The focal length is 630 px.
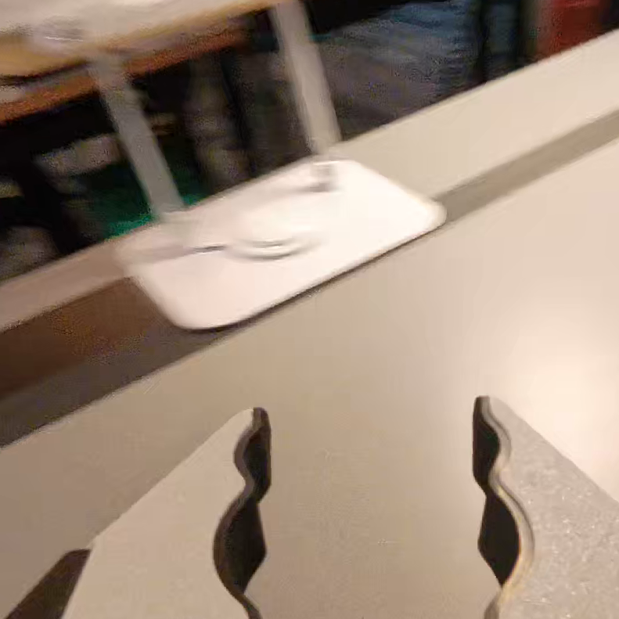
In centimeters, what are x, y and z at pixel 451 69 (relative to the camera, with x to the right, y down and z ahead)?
(62.5, -95.2, 298.6)

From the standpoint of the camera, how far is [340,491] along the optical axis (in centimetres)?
32.9

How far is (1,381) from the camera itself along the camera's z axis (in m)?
0.460

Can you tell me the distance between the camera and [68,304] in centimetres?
52.7

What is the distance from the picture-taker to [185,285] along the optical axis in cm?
51.5

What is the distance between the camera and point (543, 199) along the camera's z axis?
54.3 cm

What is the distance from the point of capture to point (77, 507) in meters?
0.353

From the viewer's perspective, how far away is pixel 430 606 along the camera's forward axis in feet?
0.865

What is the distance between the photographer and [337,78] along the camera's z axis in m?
3.594

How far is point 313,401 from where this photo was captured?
1.286ft

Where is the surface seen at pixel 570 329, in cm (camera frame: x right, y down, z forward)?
(17.1, 1.6, 40.7)
